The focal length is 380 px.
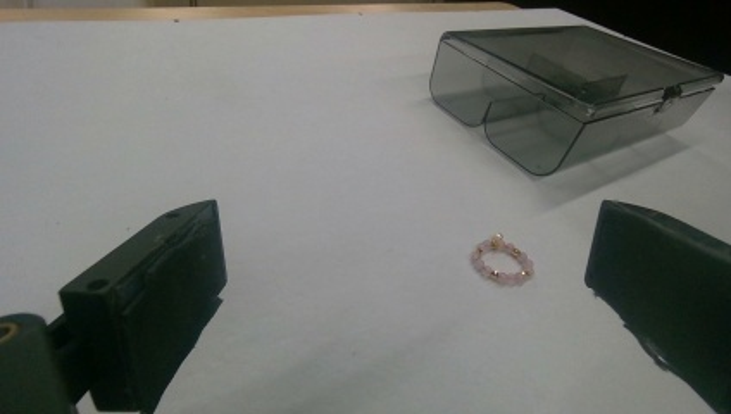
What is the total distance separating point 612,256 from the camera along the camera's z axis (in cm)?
8.1

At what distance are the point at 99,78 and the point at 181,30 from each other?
11.3 cm

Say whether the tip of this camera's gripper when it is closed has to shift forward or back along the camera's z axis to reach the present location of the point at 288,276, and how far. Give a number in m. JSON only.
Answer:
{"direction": "forward", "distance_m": 0.043}

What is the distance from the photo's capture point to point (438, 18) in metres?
0.491

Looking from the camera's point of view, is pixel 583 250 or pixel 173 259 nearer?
pixel 173 259

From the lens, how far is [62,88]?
9.19 inches

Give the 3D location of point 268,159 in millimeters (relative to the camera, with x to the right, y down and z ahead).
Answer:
(-55, -27, 210)

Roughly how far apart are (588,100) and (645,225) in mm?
155

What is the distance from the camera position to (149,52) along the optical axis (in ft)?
0.950

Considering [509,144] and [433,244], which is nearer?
[433,244]

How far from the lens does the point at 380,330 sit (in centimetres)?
14.3

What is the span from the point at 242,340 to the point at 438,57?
9.15 inches

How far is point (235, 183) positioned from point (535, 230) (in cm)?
16.0

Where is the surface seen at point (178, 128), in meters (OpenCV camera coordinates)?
(-0.110, -0.046, 0.220)

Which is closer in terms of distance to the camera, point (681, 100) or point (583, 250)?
point (583, 250)

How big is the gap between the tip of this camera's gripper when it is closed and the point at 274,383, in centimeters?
6.9

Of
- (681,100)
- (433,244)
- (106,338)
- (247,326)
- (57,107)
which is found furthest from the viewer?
(681,100)

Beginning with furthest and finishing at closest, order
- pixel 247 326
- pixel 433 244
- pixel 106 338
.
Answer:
pixel 433 244 > pixel 247 326 > pixel 106 338

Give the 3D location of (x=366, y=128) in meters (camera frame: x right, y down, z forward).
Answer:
(0.001, -0.053, 0.251)

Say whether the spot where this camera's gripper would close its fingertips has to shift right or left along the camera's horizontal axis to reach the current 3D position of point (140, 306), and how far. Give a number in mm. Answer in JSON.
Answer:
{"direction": "left", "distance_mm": 46}

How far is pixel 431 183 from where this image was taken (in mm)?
217

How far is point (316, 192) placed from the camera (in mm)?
196

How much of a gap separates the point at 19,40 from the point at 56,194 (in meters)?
0.192

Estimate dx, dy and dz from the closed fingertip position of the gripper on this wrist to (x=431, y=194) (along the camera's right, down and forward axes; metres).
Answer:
(0.027, -0.009, 0.099)

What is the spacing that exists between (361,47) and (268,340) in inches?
12.26

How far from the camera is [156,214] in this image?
16.8cm

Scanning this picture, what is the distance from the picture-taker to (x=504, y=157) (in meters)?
0.251
